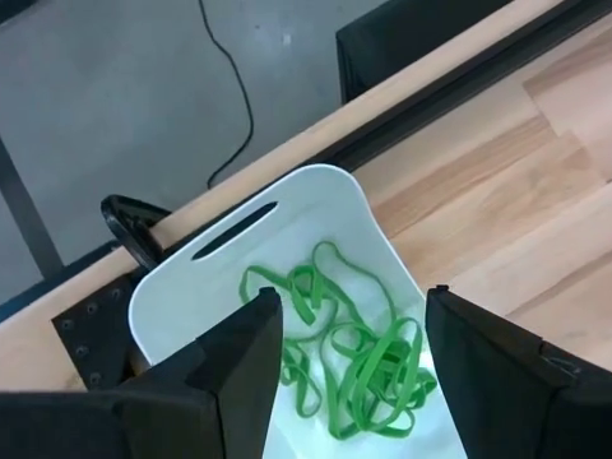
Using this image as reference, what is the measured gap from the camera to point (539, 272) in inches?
10.49

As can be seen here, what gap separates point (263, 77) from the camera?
1.148m

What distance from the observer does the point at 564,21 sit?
26.2 cm

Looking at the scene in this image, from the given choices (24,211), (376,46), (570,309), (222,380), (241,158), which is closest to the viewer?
(222,380)

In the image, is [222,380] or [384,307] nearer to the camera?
[222,380]

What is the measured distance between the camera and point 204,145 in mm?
1153

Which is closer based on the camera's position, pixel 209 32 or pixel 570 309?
pixel 570 309

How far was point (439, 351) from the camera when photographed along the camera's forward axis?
95 millimetres

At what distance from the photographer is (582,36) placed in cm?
27.3

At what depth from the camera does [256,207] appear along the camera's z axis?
0.709 ft

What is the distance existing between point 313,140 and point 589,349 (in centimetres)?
22.9

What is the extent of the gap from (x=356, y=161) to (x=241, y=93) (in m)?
0.955

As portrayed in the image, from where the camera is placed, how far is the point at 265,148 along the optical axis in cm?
112.5

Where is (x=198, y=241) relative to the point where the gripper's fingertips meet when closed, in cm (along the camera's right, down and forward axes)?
(-6.8, -1.4, 10.3)

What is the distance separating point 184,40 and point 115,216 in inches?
43.54

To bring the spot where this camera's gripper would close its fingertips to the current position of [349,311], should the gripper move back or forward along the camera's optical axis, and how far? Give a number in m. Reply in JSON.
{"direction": "forward", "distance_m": 0.164}

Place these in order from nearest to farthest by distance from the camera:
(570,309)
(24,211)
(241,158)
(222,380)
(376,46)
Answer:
(222,380) < (570,309) < (376,46) < (241,158) < (24,211)

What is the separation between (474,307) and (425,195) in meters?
0.198

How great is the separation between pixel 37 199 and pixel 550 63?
52.45 inches

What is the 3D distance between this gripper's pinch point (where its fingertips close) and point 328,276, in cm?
16.9

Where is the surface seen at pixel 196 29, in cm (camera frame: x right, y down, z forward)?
(-31.3, -57.4, 119.6)

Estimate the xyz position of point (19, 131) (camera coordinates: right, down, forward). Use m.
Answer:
(-0.846, -0.289, 1.238)

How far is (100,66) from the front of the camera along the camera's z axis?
122.4cm

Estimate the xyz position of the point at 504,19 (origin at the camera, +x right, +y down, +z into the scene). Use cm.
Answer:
(13.2, -14.0, 27.1)

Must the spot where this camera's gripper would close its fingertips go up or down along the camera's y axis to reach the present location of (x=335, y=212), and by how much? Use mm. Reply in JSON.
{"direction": "up", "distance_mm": 32}

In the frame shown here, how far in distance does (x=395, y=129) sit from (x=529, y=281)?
134mm
